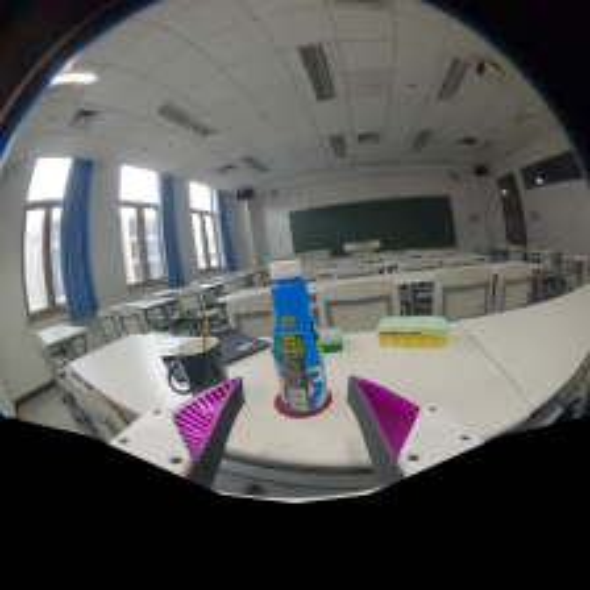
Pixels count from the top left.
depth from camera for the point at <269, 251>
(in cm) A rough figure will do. ~638 centimeters.
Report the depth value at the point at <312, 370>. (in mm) ~284 millimeters.
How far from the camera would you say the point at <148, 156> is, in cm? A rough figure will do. ~260 centimeters.
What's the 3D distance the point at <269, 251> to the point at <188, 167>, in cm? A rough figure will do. ~337 centimeters.
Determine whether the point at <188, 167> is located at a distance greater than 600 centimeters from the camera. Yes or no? No.
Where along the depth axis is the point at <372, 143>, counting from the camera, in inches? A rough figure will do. ~139 inches.
